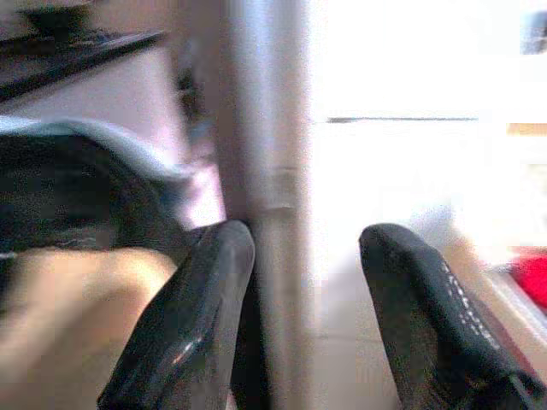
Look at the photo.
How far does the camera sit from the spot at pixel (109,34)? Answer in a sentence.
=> From where the picture was taken, the spot at pixel (109,34) is about 94.8 cm away.
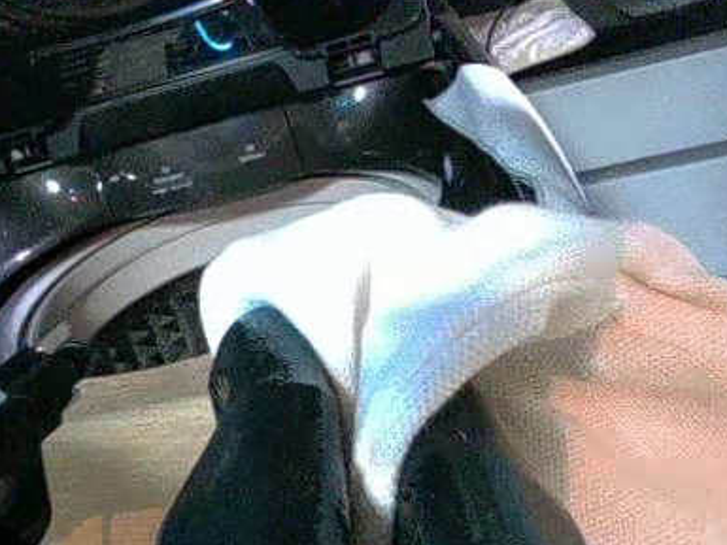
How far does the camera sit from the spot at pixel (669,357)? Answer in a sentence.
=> From where the picture was taken, the spot at pixel (669,357) is about 11.4 cm away.
